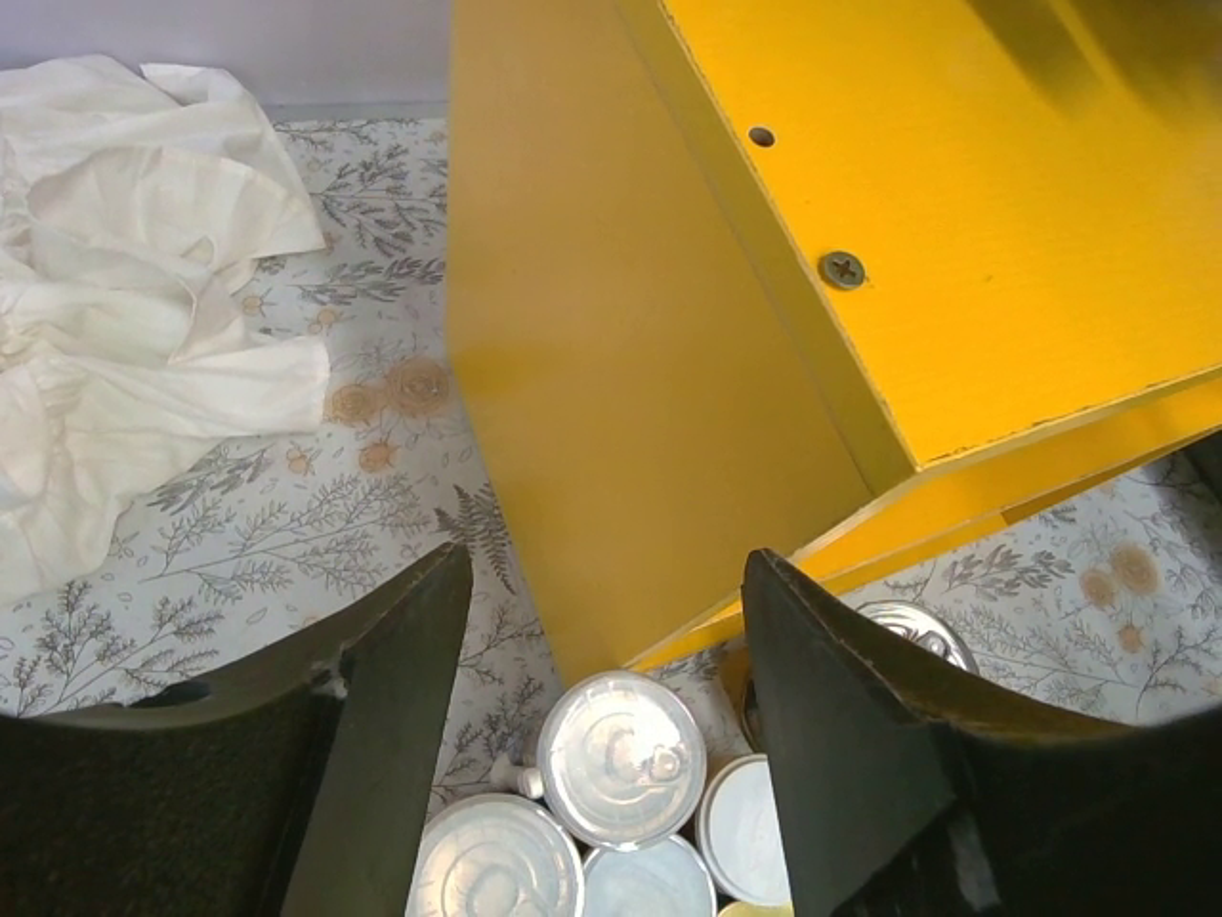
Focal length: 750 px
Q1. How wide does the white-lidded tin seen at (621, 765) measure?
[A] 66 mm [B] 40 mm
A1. [A] 66 mm

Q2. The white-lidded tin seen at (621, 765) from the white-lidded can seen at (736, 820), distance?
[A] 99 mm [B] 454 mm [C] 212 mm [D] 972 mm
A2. [A] 99 mm

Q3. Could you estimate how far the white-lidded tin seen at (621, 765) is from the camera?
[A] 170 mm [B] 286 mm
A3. [B] 286 mm

